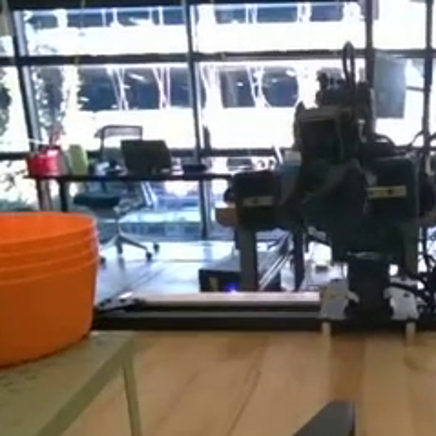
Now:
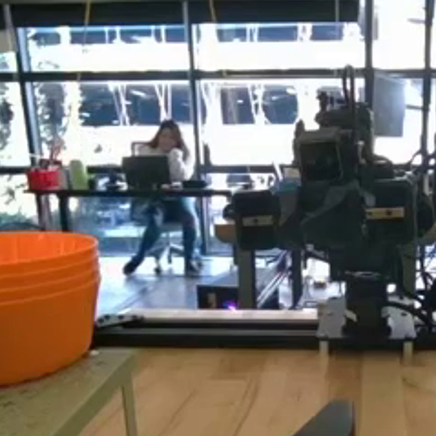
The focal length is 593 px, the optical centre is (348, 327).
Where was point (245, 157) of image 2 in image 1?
[245, 141]
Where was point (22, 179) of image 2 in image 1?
[22, 165]
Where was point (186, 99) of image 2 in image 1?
[186, 82]
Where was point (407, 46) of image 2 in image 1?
[408, 26]
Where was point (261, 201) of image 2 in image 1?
[261, 181]
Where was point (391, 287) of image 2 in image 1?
[393, 268]
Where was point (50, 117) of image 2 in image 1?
[48, 102]
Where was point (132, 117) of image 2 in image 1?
[131, 101]
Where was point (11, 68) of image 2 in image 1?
[8, 52]
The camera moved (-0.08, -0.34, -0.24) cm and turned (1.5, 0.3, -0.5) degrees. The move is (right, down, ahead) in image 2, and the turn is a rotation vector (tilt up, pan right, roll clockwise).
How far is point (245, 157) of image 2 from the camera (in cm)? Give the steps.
In image 1: (245, 141)
Lens distortion: small
Corrected for the turn = (245, 141) rotated by (-1.5, -0.3, 0.5) degrees = (244, 157)
Disparity in x = 244 − 245 = -1 px, too small to triangulate
Estimated depth ≈ 414.0 cm
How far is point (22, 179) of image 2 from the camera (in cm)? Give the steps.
In image 1: (22, 165)
Lens distortion: small
Corrected for the turn = (22, 165) rotated by (-1.5, -0.3, 0.5) degrees = (22, 178)
Disparity in y = 178 − 179 = -1 px, too small to triangulate
Estimated depth ≈ 423.4 cm
